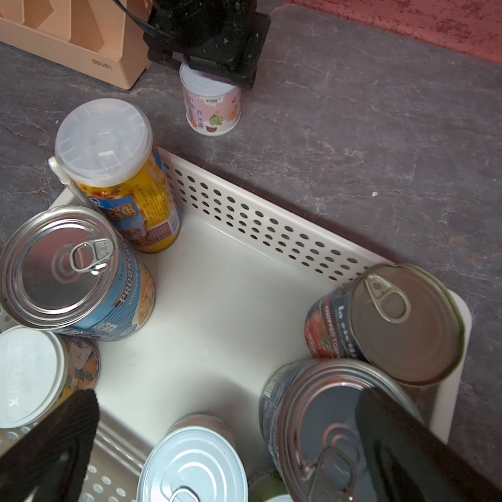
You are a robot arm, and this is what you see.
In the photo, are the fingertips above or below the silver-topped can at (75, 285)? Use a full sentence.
In the photo, the fingertips are below the silver-topped can at (75, 285).
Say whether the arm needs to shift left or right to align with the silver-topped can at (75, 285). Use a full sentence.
For alignment with the silver-topped can at (75, 285), the direction of travel is left.
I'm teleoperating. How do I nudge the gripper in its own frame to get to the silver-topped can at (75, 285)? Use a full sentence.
In the end effector's own frame, reaching the silver-topped can at (75, 285) takes a move of 4.1 inches to the left, 0.9 inches down and 4.0 inches forward.
